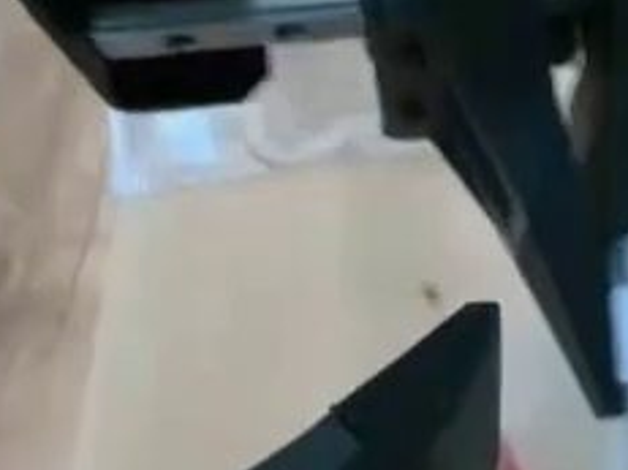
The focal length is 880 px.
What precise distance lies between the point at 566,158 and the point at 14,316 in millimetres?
271

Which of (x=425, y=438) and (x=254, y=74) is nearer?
(x=425, y=438)

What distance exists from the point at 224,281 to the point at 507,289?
115 millimetres

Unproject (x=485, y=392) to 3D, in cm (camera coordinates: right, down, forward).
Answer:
(1.7, 1.6, 8.6)

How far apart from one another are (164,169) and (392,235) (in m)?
0.106

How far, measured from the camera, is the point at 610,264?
147mm

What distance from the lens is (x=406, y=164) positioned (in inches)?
16.40

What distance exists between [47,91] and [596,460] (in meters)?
0.305

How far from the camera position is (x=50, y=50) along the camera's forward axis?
474mm

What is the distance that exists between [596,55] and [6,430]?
0.257 meters

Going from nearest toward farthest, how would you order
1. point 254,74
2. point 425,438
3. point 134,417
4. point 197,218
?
1. point 425,438
2. point 254,74
3. point 134,417
4. point 197,218

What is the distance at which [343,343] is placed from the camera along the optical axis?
13.95 inches

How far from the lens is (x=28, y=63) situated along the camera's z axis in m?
0.466

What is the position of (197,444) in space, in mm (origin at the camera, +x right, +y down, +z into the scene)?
(-38, 72, 330)

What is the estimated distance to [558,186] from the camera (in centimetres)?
14.8

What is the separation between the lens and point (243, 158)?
0.421 meters

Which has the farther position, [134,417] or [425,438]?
[134,417]

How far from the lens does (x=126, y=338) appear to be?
36.0cm

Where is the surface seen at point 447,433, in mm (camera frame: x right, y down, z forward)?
(11, 16, 71)

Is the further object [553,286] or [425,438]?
[553,286]

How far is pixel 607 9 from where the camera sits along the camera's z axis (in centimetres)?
14.6

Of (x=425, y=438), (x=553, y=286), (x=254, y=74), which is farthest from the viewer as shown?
(x=254, y=74)

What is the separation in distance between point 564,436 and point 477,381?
0.848 ft
